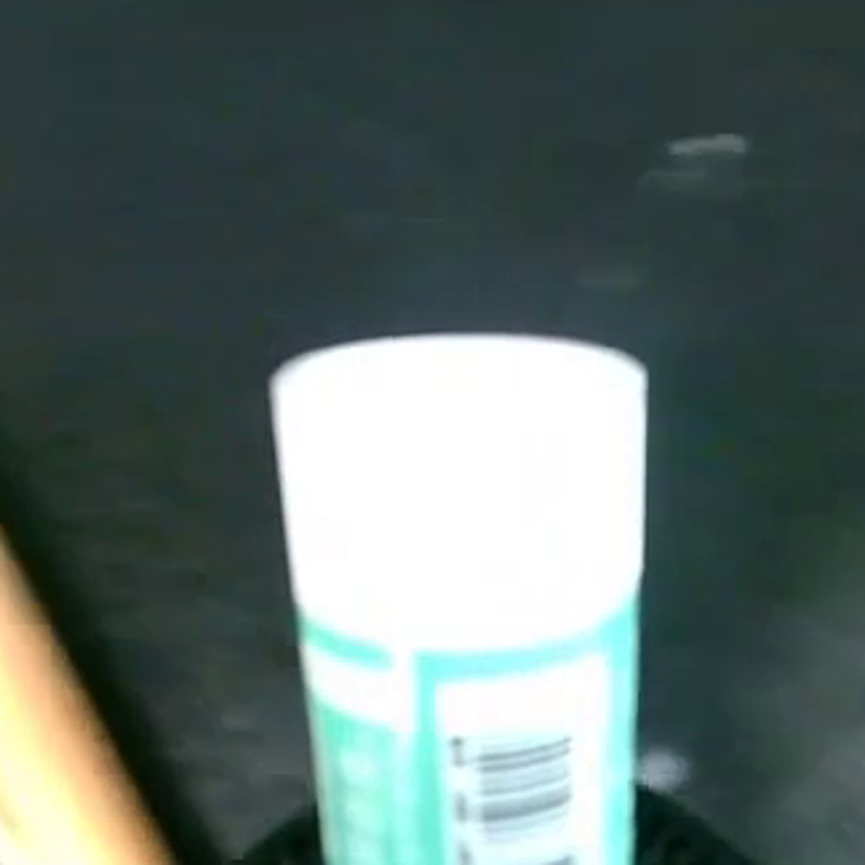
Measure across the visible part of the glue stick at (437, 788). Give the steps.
Actual size ≈ 2.2 cm
Edge pixels: (319, 788), (631, 788)
Size in the image = 631 − 319 = 312 px
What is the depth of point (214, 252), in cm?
13.4
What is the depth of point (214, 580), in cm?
14.3
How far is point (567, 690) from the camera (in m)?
0.080
